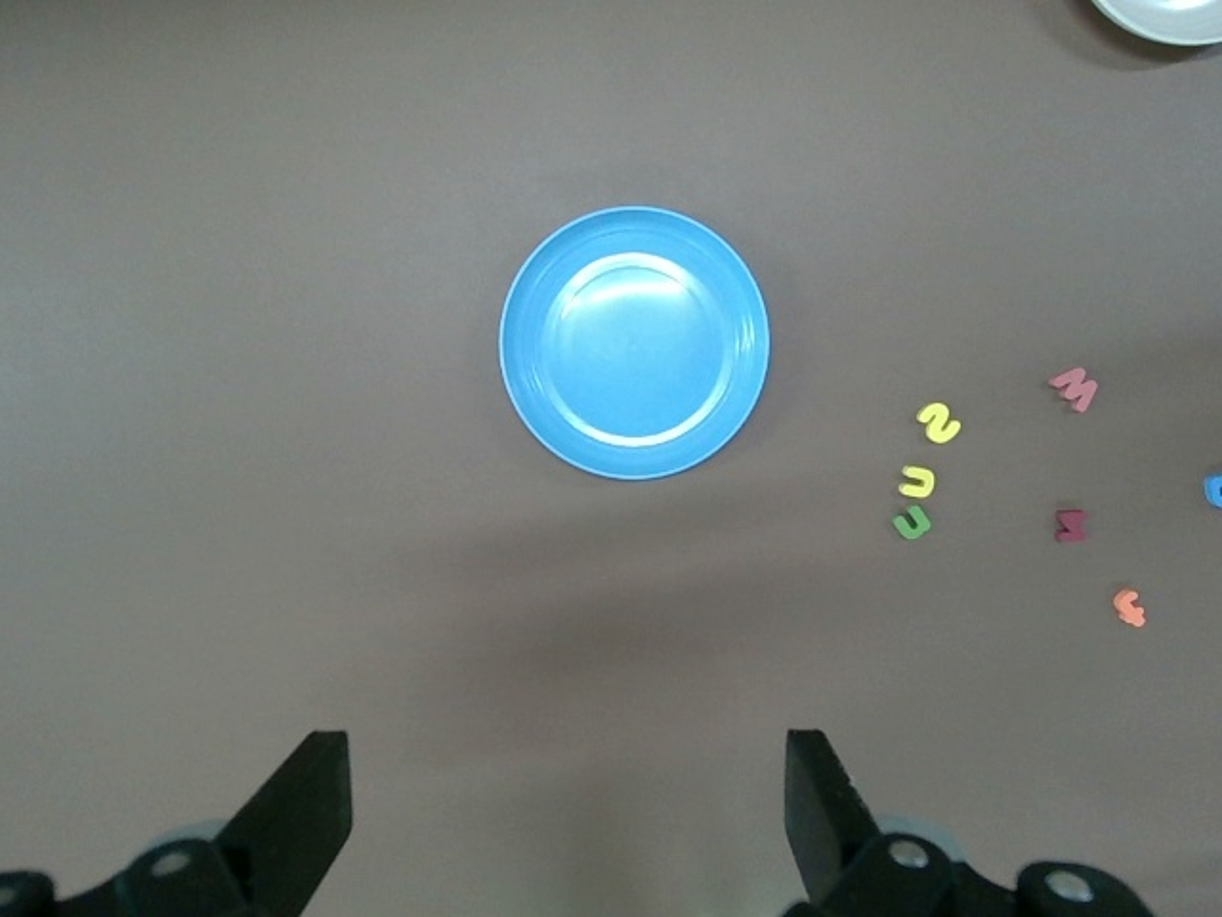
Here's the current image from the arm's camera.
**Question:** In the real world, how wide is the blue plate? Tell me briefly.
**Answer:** About 19.6 centimeters across.

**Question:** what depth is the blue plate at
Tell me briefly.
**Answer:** Maybe 55.5 centimeters.

